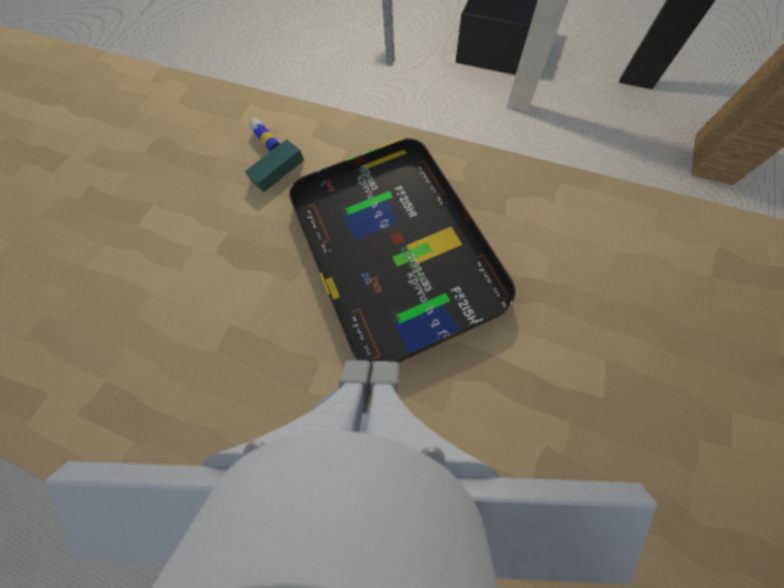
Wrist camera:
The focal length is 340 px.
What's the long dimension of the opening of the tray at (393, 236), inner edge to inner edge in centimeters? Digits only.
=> 29.8
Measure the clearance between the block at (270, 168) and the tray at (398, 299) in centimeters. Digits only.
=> 4.1
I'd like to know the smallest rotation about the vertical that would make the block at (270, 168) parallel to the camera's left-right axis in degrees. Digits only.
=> 46
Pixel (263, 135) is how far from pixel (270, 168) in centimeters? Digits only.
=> 7.1
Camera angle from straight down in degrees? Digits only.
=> 22
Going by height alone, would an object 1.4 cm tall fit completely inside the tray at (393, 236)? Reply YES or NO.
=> YES
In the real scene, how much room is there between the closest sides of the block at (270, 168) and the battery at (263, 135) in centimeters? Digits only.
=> 0.7
